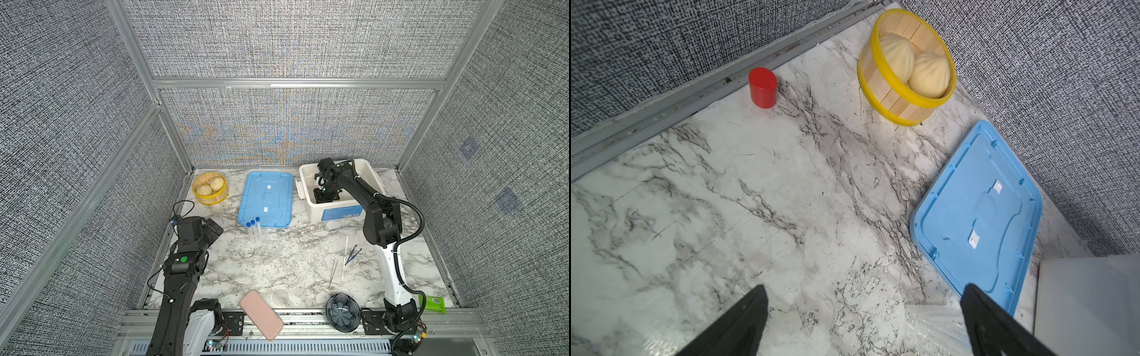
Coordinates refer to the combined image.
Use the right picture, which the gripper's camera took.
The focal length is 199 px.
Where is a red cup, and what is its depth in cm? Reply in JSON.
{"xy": [763, 88], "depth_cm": 22.8}
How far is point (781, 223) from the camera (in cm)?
23.5
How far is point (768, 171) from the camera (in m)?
0.242
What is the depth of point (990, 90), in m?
0.485
